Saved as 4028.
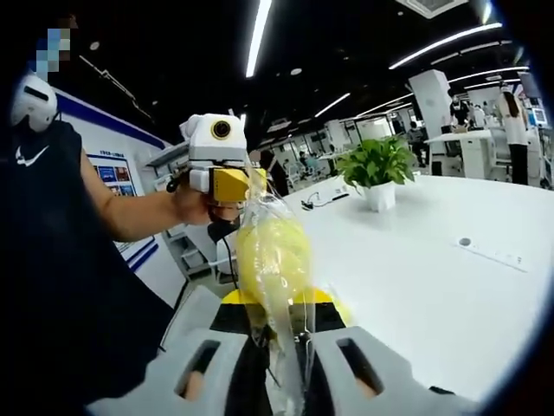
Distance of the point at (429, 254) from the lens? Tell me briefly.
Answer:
Roughly 36.9 centimeters from the viewpoint.
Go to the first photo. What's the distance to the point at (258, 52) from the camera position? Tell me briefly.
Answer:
Looks like 190.8 centimeters.
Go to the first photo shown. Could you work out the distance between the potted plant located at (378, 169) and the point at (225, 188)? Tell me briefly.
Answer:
Somewhere around 65.7 centimeters.
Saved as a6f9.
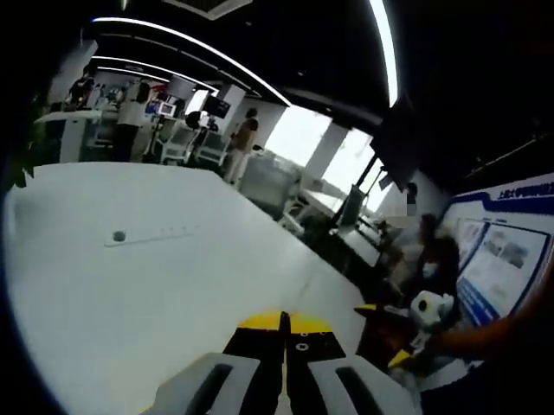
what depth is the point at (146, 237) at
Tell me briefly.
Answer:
Looks like 36.6 centimeters.
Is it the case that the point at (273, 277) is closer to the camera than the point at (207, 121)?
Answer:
yes
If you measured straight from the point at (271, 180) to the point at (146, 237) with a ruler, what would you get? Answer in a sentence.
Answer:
The distance is about 120.3 centimeters.
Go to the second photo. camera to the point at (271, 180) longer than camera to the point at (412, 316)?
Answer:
yes
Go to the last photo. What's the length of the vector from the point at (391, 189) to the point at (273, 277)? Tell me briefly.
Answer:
Looks like 385.5 centimeters.
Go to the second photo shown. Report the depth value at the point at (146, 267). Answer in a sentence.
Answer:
I'd say 30.5 centimeters.
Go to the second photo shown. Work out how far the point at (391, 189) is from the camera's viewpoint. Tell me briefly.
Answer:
Approximately 345.6 centimeters.
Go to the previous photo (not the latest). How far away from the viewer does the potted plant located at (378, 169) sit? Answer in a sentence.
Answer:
The potted plant located at (378, 169) sits about 62.5 centimeters away.
